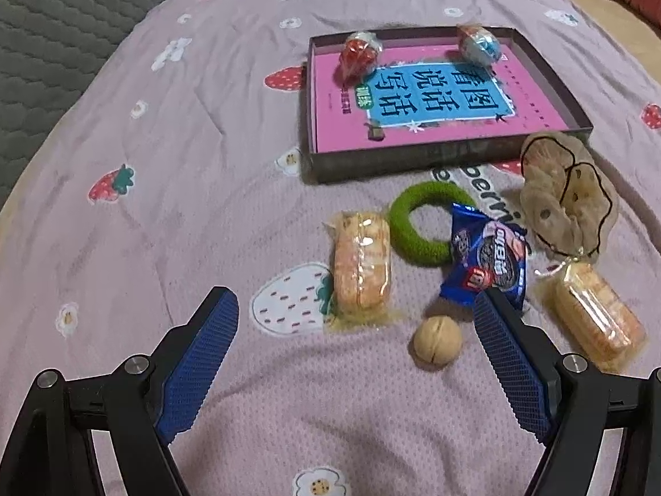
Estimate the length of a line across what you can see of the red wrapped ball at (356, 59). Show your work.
True span ≈ 4.7 cm
Opposite edges: (339, 56), (378, 65)
Span in the image = √((378 − 339)² + (65 − 56)²) = 40 px
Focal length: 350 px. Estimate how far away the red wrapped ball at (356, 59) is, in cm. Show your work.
Depth = focal length × true span / span in the image = 350 × 4.7 / 40 = 41.1 cm
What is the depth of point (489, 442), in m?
0.17
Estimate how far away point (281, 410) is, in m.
0.20
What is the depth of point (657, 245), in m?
0.24
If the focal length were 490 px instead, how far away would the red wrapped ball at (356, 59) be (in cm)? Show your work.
Depth = focal length × true span / span in the image = 490 × 4.7 / 40 = 57.6 cm
